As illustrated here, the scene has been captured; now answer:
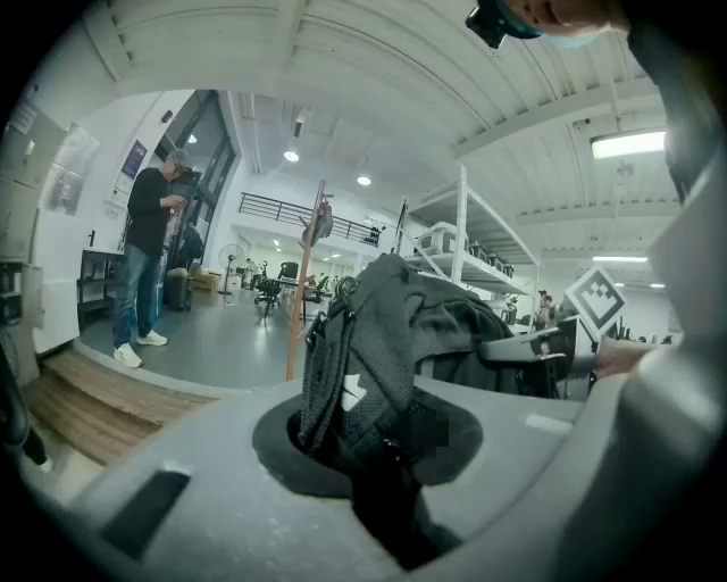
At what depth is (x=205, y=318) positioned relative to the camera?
2039 mm

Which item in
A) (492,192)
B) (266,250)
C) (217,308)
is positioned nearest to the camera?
(492,192)

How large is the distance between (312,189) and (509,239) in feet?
22.10

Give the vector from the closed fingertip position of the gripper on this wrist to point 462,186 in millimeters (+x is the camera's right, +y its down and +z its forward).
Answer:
(580, -649, 732)

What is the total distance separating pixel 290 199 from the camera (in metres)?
5.86

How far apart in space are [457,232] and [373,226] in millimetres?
6672

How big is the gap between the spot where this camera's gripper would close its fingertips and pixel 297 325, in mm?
863

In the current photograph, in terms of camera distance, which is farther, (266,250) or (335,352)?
(266,250)

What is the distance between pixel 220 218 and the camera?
419.0cm

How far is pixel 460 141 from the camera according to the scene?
4.482 feet

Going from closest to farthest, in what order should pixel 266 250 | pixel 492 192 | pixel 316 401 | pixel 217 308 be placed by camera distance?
pixel 316 401, pixel 492 192, pixel 217 308, pixel 266 250

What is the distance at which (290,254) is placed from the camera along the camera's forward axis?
6.65 meters

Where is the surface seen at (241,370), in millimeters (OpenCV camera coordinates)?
(-1074, 727, 1253)

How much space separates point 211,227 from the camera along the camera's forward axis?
13.360 feet

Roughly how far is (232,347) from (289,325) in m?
1.32

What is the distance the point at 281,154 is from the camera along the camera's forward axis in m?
4.62

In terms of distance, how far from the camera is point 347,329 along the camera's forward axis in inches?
3.47

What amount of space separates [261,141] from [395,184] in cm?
478.4

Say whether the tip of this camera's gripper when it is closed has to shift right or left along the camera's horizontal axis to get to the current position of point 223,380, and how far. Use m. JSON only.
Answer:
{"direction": "left", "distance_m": 1.104}

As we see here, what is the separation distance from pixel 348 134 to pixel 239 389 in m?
5.79

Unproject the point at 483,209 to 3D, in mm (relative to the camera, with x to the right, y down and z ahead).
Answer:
(817, -533, 968)

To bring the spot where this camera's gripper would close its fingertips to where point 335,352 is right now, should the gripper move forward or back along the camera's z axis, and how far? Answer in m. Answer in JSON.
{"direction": "back", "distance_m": 0.030}

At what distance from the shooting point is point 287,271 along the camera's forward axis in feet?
15.04

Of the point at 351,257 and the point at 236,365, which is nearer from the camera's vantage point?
the point at 236,365

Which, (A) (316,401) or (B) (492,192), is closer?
(A) (316,401)

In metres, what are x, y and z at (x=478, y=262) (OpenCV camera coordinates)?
(0.702, -0.158, 0.921)

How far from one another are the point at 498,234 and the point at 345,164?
5.60m
